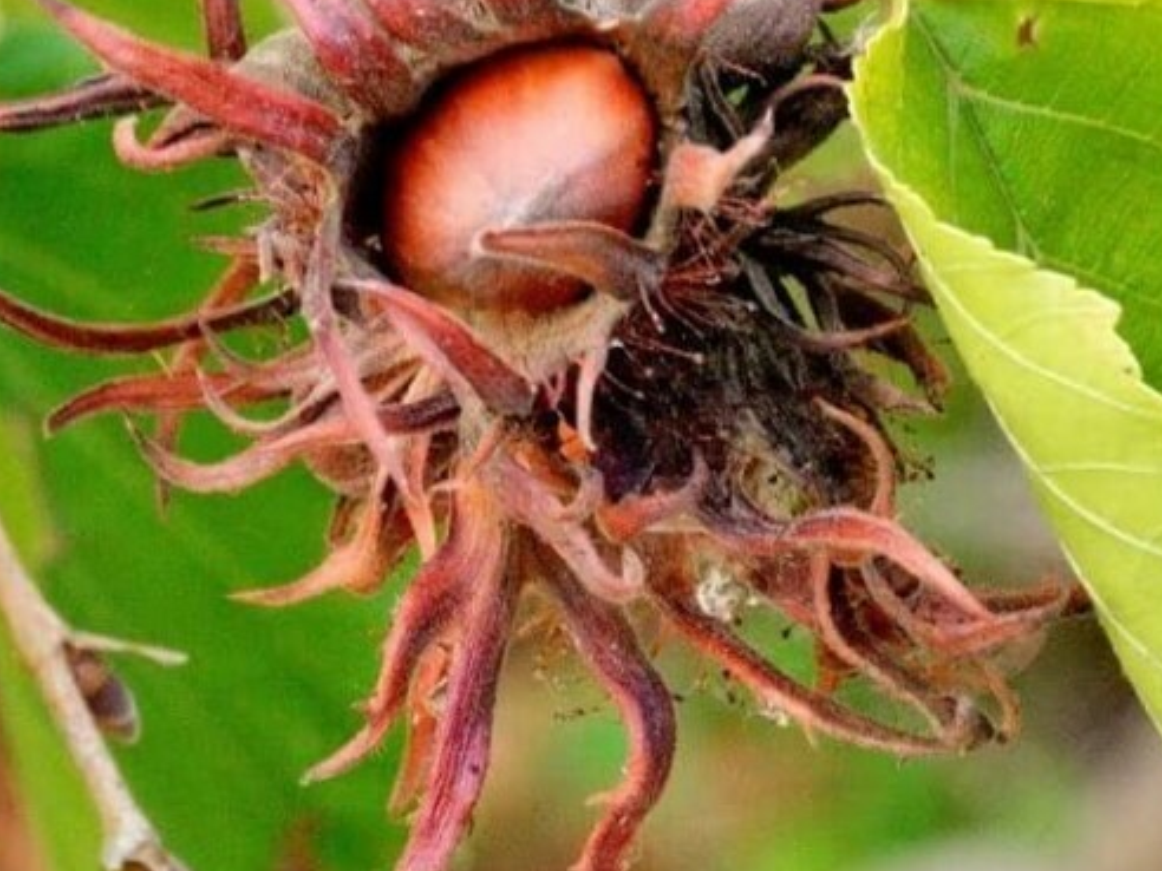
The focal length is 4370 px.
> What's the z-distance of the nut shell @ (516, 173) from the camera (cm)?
About 20.9cm from the camera.
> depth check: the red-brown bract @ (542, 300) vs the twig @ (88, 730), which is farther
The twig is further away.
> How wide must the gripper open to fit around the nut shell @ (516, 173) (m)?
About 0.015m across.
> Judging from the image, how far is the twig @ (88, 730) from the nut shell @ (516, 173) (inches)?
Somewhere around 3.1in.
